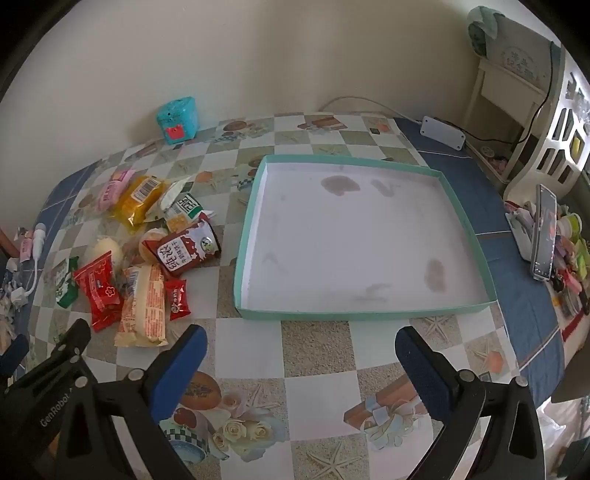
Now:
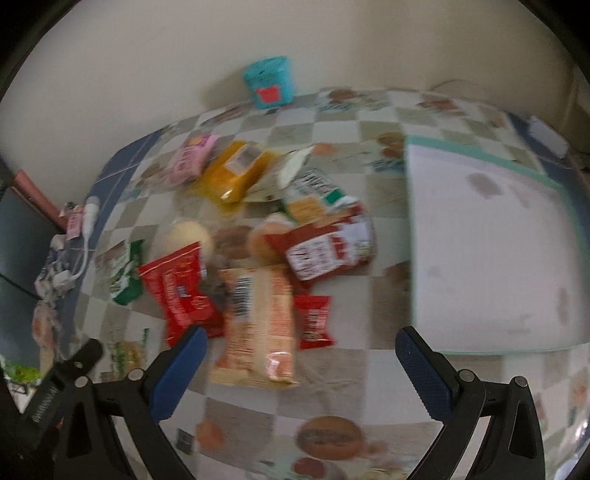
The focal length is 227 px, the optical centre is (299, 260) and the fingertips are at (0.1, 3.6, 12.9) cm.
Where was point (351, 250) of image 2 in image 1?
[198, 246]
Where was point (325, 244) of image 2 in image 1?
[179, 243]
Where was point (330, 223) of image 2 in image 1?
[184, 229]
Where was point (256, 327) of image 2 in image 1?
[138, 300]
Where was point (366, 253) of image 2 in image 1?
[211, 248]
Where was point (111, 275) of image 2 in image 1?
[55, 285]
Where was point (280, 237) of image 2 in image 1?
[155, 242]
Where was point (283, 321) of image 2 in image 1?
[155, 298]
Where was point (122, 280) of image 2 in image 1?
[63, 286]
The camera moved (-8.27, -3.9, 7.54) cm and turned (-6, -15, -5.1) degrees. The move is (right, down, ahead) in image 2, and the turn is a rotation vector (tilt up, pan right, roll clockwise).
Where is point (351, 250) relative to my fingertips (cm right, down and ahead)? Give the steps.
In image 1: (198, 246)
Lens distortion: too large to triangulate
Estimated depth ≈ 17.1 cm
Right of the camera = (x - centre x) · depth / focal length = (351 - 299) · 17.1 / 227 = 3.9 cm
Down from the camera = (y - centre y) · depth / focal length = (250 - 260) · 17.1 / 227 = -0.8 cm
Offset = (right, down, depth) - fingertips = (3.9, -0.8, 17.1) - (0.1, 3.6, 12.9) = (3.8, -4.4, 4.2) cm
Between the fingers? no
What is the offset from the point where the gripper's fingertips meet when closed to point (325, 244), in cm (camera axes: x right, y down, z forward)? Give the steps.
In image 1: (179, 243)
Lens distortion: too large to triangulate
Estimated depth ≈ 16.5 cm
Right of the camera = (x - centre x) · depth / focal length = (325 - 299) · 16.5 / 227 = 1.9 cm
Down from the camera = (y - centre y) · depth / focal length = (244 - 260) · 16.5 / 227 = -1.2 cm
Offset = (right, down, depth) - fingertips = (1.9, -1.2, 16.5) - (0.1, 3.6, 12.9) = (1.8, -4.8, 3.6) cm
Between the fingers? no
